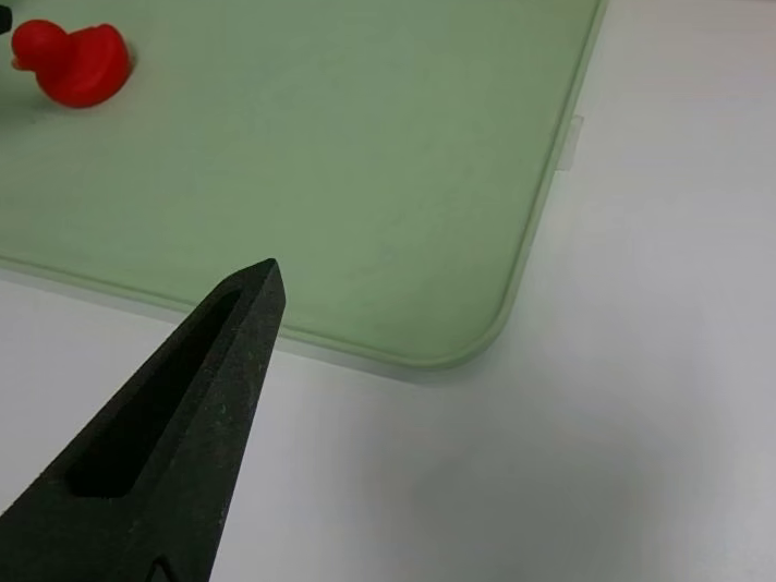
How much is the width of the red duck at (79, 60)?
3.7 centimeters.
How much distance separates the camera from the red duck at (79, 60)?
36.4 centimeters.
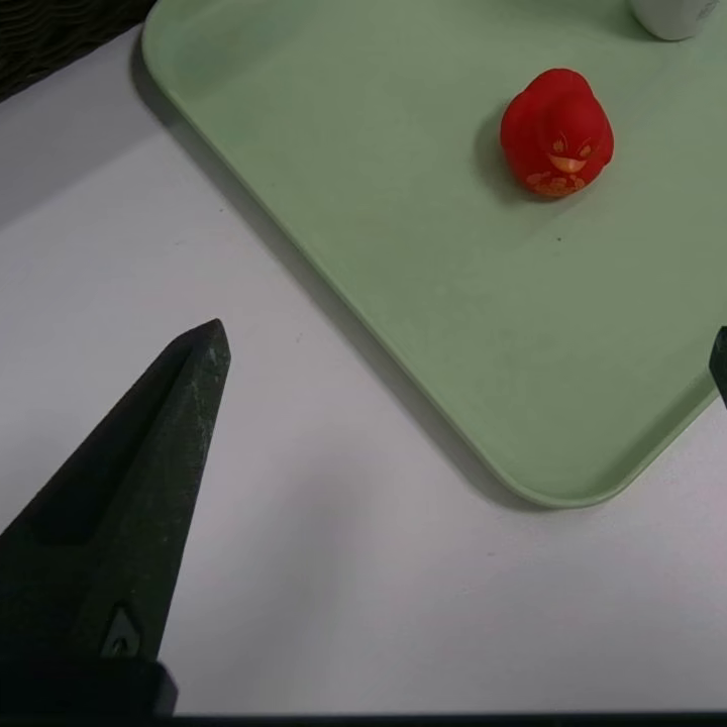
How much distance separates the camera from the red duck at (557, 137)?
24.2 centimeters.
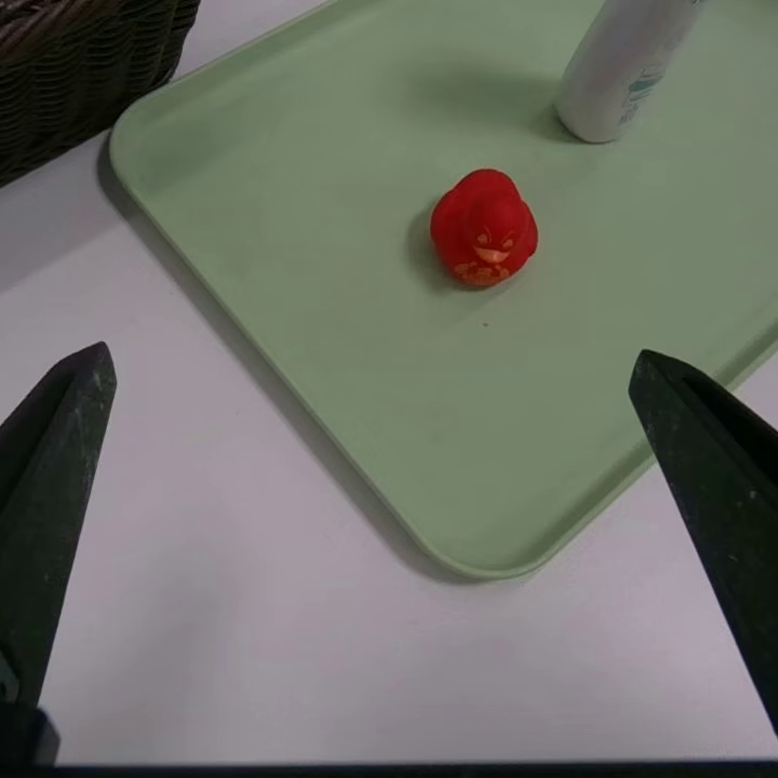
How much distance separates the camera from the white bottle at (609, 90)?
31.6 centimeters.
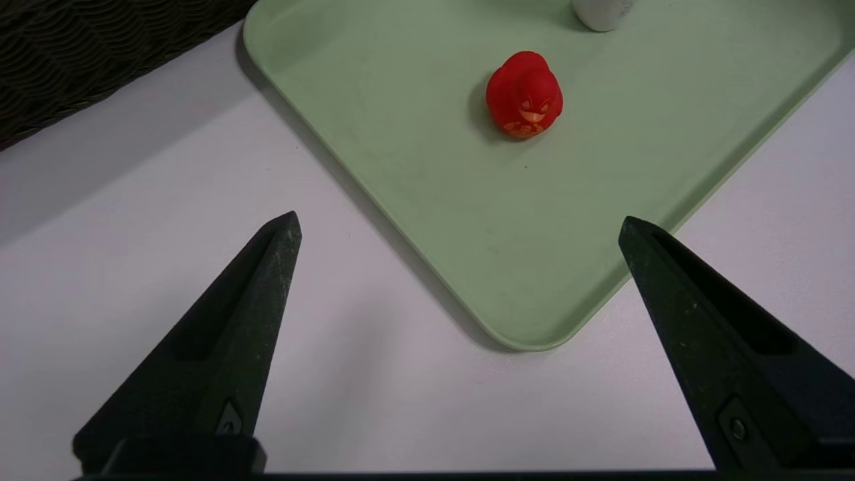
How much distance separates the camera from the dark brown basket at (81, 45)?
20.3 centimeters.
